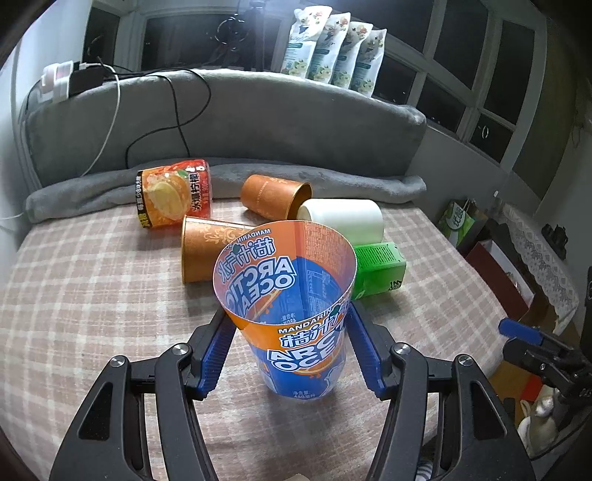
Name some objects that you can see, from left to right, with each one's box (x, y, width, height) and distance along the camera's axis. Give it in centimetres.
red and yellow package: [136, 159, 76, 69]; 23.1 cm
brown paper cup: [181, 216, 72, 67]; 19.4 cm
brown paper cup: [241, 175, 71, 46]; 28.5 cm
white cylindrical container: [297, 199, 87, 47]; 26.0 cm
green box: [352, 242, 54, 58]; 22.0 cm
green and white bag: [438, 199, 50, 56]; 58.6 cm

